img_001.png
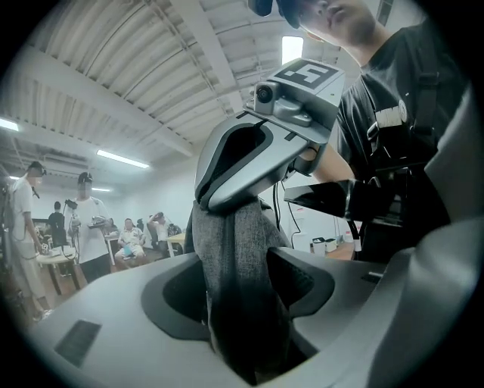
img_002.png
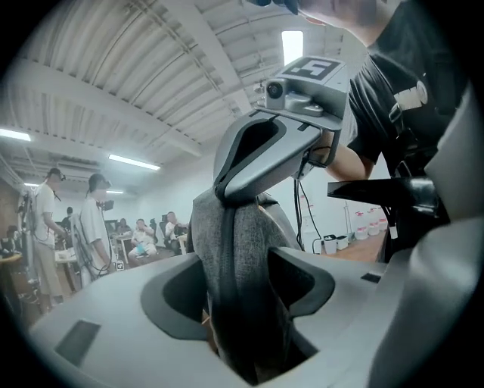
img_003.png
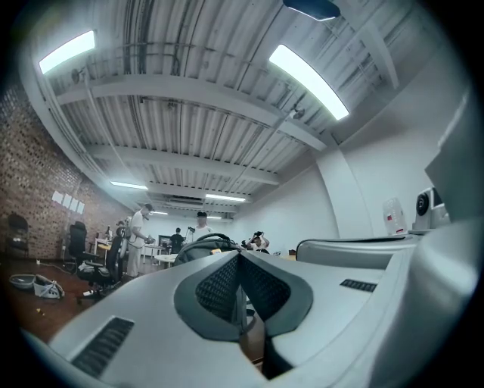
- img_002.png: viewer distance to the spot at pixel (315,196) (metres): 2.08
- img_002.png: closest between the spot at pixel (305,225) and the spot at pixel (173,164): spot at pixel (305,225)
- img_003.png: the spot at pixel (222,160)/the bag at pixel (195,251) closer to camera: bag at pixel (195,251)
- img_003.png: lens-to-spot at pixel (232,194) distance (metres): 4.04
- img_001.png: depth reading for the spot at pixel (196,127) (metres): 2.16
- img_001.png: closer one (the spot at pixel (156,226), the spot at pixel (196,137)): spot at pixel (156,226)
